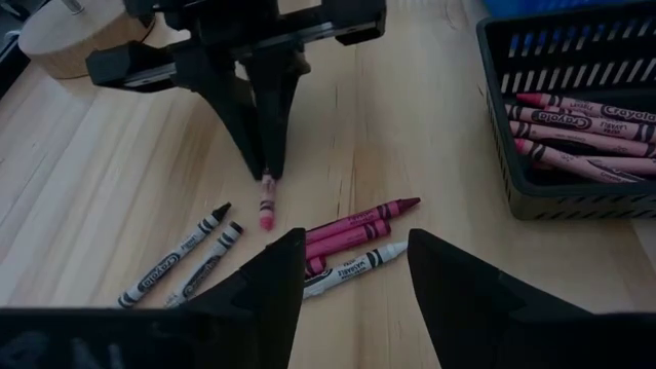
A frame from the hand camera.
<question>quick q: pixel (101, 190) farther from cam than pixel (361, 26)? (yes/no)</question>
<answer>yes</answer>
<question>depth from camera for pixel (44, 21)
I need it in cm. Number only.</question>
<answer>36.5</answer>
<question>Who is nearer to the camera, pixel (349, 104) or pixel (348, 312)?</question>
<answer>pixel (348, 312)</answer>
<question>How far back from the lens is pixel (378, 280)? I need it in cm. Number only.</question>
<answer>17.4</answer>
